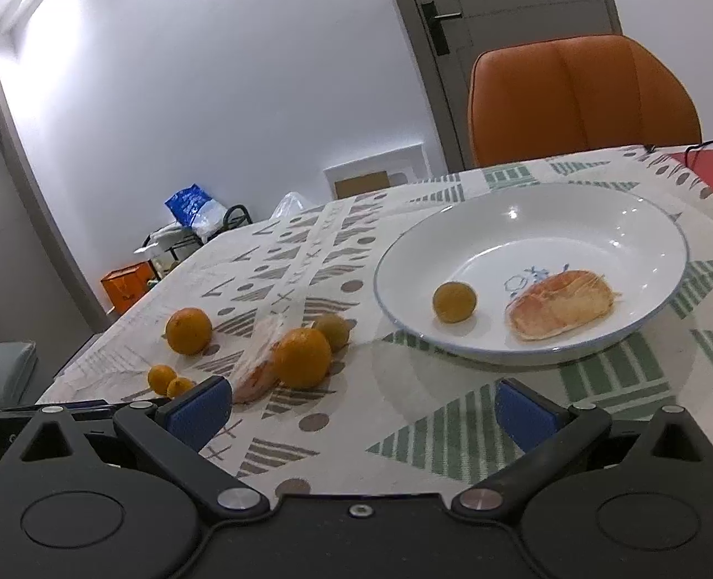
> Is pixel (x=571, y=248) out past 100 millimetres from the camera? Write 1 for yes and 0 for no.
1
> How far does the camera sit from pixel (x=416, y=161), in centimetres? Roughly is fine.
Looks like 172 centimetres.
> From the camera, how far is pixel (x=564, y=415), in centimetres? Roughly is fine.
Estimated at 9 centimetres.
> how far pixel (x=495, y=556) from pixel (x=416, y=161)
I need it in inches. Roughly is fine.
~71 inches
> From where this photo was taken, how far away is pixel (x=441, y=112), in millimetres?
I'd estimate 1599 millimetres.
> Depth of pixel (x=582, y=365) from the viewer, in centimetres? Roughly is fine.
20 centimetres or so.
